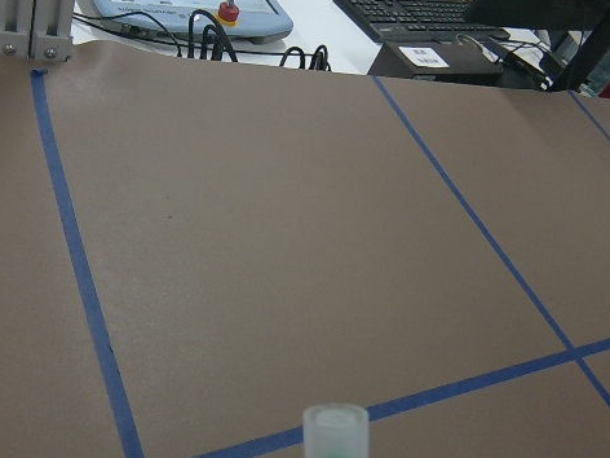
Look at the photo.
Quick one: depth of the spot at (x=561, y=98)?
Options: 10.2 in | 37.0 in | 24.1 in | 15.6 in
37.0 in
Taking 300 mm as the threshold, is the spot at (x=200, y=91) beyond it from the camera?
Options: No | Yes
Yes
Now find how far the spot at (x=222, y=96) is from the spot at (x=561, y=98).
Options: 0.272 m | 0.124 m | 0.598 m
0.598 m
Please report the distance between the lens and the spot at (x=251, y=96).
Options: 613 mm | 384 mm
613 mm
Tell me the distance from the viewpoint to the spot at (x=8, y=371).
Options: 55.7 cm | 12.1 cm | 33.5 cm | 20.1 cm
33.5 cm
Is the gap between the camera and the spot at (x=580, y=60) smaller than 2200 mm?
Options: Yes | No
Yes
